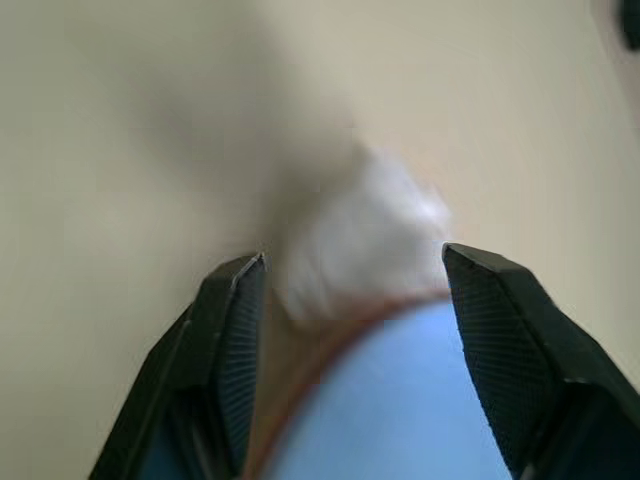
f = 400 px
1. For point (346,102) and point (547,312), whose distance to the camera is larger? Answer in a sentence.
Point (346,102) sits farther back.
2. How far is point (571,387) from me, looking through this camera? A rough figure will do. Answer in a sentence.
Point (571,387) sits about 6 cm away.
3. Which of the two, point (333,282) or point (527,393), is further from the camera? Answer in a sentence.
Point (333,282) is more distant.
